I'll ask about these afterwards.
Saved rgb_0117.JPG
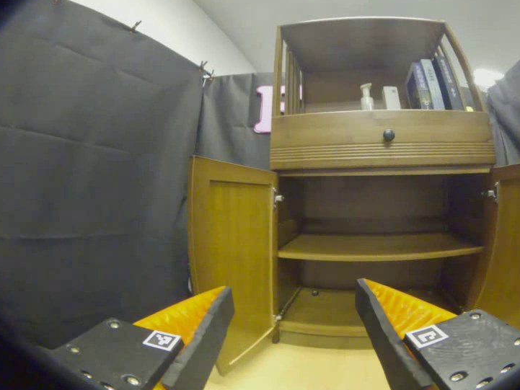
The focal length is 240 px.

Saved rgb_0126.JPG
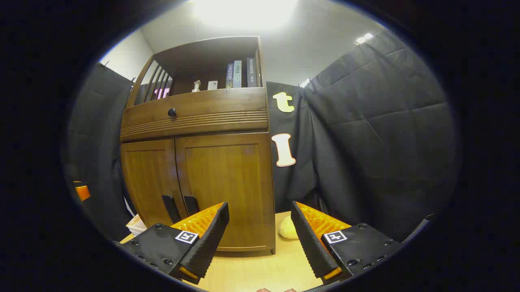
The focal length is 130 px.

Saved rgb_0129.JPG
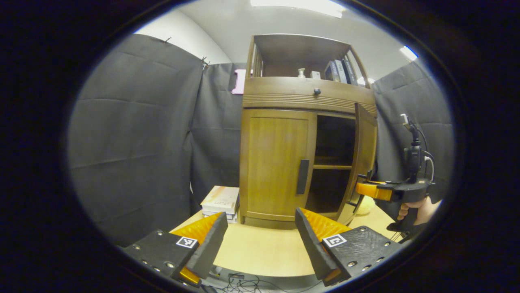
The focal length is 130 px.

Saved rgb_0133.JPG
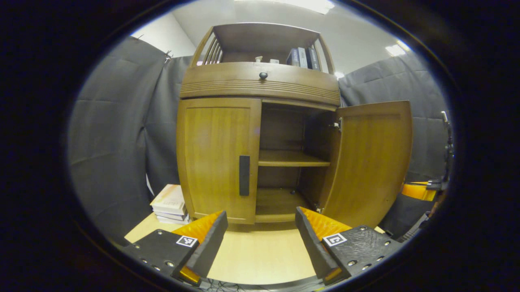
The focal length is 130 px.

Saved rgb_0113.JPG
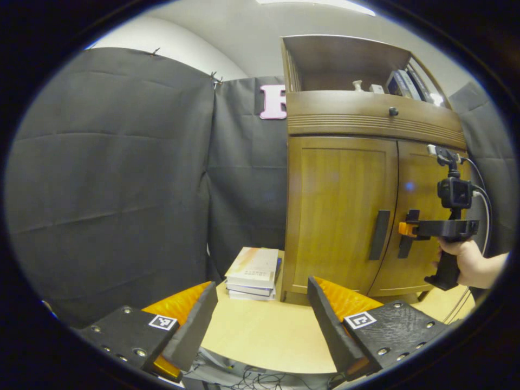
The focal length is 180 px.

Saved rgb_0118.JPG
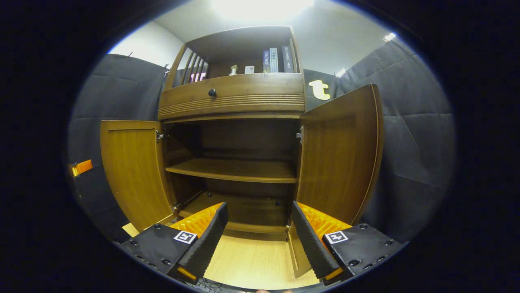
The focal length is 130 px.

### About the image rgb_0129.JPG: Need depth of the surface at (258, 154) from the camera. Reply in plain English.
The surface at (258, 154) sits about 51.0 cm away.

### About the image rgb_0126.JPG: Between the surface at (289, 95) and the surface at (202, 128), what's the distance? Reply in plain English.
~110.1 cm

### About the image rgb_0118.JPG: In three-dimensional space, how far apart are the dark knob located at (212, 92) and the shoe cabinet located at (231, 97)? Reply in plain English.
Just about 6.8 cm.

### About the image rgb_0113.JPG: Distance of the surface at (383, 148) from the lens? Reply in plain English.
34.5 cm from the camera.

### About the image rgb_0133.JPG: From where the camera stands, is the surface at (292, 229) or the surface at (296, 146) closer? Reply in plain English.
The surface at (292, 229) is the nearer one.

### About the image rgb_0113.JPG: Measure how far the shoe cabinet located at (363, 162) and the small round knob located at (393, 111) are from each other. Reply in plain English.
Best guess: 19.3 cm.

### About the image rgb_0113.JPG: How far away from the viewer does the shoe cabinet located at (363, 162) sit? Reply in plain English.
Roughly 37.3 cm.

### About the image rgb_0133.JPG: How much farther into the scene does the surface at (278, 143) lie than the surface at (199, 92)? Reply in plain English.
It's 41.2 cm deeper.

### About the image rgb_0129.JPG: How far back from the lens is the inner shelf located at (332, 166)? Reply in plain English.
The camera is 48.4 cm from the inner shelf located at (332, 166).

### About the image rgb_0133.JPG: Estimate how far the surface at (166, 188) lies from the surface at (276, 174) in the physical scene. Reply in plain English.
Just about 72.2 cm.

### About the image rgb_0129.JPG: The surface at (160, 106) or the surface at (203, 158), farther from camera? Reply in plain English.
It's the surface at (203, 158).

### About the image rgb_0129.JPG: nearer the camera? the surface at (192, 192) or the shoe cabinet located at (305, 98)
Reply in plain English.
Going with the shoe cabinet located at (305, 98).

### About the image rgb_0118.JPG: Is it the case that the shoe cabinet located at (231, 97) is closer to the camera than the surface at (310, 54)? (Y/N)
Y

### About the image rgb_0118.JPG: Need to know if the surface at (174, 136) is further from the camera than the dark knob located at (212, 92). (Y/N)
Y

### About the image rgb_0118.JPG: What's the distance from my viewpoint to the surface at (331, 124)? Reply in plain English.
Close to 18.9 cm.

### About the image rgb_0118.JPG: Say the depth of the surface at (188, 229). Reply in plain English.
Depth: 7.7 cm.

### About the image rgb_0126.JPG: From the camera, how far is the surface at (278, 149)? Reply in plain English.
About 101.5 cm.

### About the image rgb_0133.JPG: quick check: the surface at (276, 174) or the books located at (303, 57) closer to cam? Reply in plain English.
It's the books located at (303, 57).

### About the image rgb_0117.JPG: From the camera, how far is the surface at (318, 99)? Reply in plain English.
It's roughly 87.1 cm from the lens.

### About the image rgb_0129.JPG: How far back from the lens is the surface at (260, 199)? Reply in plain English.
Maybe 54.0 cm.

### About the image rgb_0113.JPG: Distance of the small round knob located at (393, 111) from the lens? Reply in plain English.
Looks like 29.5 cm.

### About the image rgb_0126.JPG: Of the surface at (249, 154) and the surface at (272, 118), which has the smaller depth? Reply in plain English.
The surface at (249, 154), it seems.

